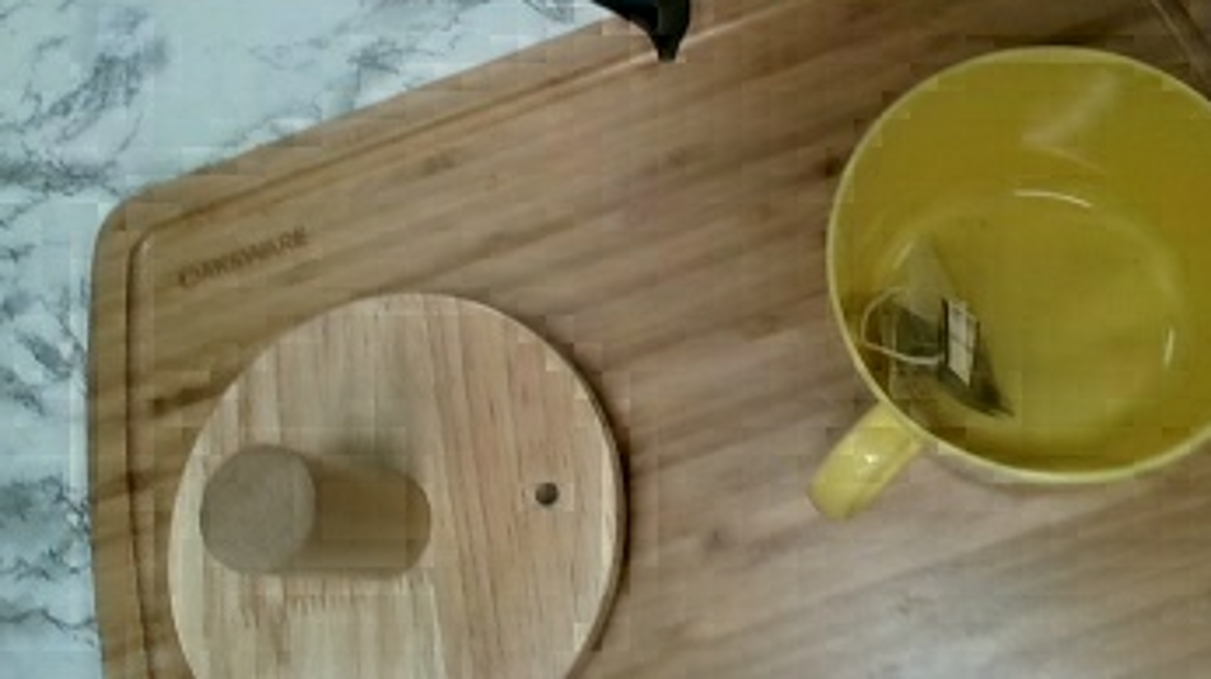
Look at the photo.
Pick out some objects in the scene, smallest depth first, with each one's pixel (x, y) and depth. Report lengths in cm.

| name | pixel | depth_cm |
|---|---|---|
| tea bag | [932, 341] | 29.8 |
| round wooden lid | [456, 407] | 33.1 |

